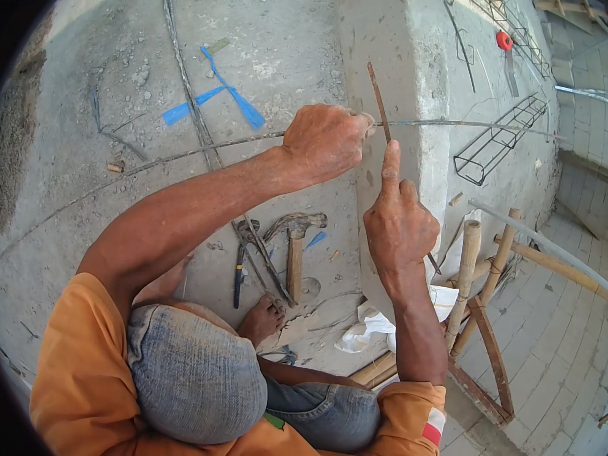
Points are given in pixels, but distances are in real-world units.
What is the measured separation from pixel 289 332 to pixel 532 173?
67.21 inches

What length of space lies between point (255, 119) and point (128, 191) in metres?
0.27

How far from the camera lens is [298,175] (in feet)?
0.73

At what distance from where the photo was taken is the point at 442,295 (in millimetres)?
696

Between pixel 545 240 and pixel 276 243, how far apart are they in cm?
90.4

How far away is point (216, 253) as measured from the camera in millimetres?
446

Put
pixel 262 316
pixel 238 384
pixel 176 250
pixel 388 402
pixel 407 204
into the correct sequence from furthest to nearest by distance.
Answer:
pixel 262 316 > pixel 388 402 > pixel 407 204 > pixel 176 250 > pixel 238 384

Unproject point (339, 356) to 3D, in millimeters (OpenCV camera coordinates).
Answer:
(124, 497, 792)

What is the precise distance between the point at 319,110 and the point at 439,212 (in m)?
0.27

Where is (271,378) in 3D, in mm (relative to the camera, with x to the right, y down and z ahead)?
(-57, 234, 307)

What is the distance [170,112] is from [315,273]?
0.46 m

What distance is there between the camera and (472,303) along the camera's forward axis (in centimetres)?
93.6

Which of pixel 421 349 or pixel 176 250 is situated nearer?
pixel 176 250

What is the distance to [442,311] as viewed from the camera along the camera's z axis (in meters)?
0.73

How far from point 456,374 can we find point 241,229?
3.782ft

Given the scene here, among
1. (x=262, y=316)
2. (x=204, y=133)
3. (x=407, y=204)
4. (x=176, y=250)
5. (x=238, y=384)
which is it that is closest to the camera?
(x=238, y=384)

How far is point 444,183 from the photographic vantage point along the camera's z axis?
323mm

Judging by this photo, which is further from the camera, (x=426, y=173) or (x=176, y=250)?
(x=426, y=173)

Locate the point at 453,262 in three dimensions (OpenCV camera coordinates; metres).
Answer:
(0.610, 0.144, 0.807)

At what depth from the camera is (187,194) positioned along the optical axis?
0.19 meters

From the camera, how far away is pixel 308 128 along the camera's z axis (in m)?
0.22

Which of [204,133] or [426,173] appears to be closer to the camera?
[426,173]

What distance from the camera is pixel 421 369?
0.24m
